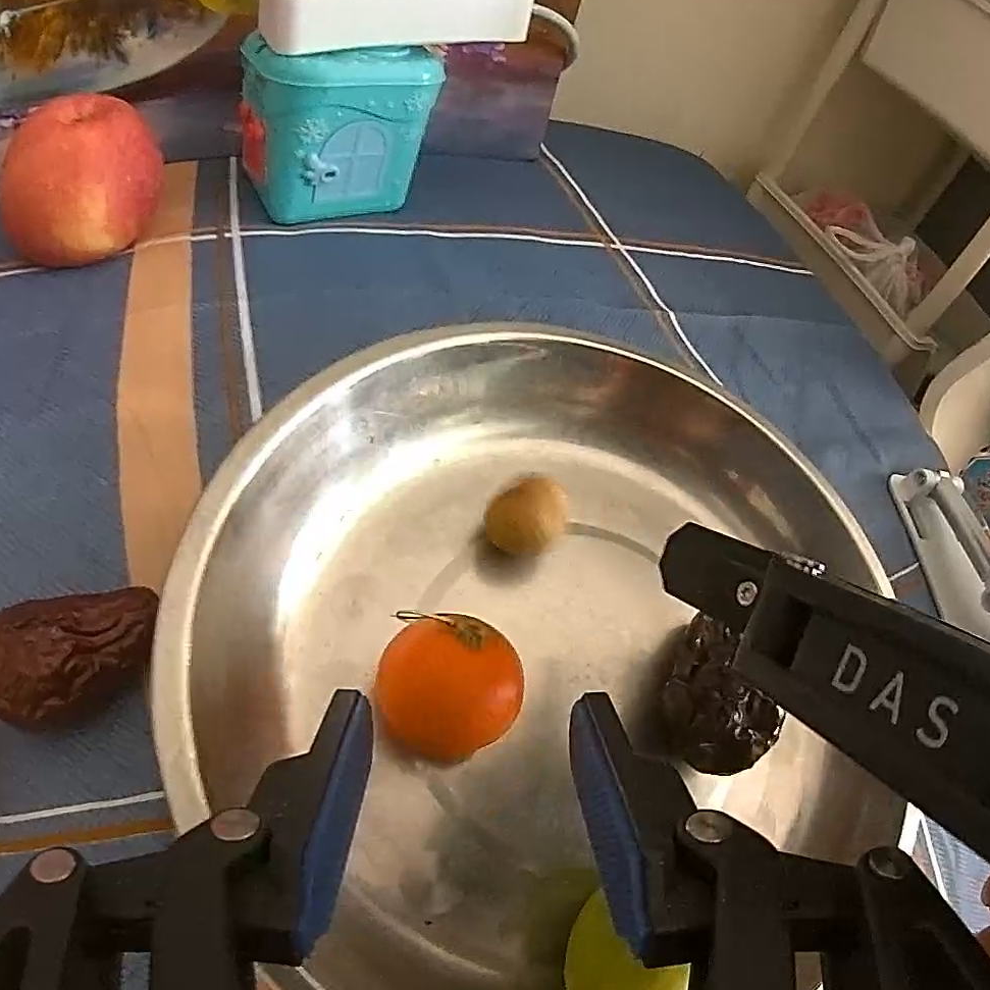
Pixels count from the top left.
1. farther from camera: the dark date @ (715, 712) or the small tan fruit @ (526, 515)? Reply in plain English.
The small tan fruit is deeper.
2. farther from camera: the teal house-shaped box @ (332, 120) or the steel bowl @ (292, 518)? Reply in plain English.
The teal house-shaped box is deeper.
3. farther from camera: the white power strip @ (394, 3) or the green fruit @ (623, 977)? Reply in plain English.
The white power strip is deeper.
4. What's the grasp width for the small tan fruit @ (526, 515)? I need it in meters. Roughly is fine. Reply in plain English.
Looks like 0.03m.
